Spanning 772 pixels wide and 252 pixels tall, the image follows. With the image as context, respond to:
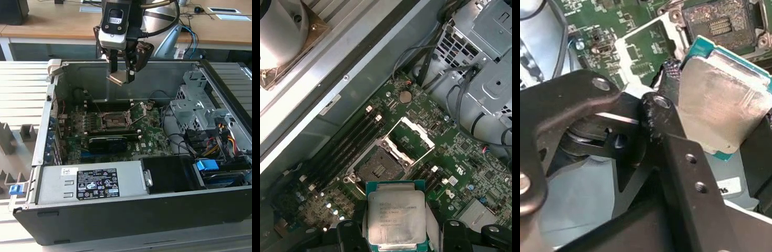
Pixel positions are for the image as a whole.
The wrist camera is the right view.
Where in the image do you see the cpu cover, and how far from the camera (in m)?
(643, 51), 0.326 m

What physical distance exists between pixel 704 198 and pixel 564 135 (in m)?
0.049

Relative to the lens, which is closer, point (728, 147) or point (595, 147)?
point (595, 147)

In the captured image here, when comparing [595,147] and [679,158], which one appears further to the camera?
[595,147]

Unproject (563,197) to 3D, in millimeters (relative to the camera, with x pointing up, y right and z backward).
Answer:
(-71, -81, -343)

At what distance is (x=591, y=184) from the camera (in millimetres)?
343

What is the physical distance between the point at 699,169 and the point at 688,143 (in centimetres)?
1.1

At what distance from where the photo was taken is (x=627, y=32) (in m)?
0.316

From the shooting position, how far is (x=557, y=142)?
9.3cm

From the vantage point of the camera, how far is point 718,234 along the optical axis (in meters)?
0.066

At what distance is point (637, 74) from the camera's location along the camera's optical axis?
34.0 cm

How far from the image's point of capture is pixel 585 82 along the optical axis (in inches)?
4.06

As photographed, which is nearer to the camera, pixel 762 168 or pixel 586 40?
pixel 762 168

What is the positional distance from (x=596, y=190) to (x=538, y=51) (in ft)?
0.502

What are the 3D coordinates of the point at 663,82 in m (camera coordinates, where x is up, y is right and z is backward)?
(0.018, 0.008, -0.138)

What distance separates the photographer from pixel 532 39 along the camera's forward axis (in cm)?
34.8

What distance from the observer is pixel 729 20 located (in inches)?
11.48

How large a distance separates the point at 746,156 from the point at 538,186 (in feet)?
0.335
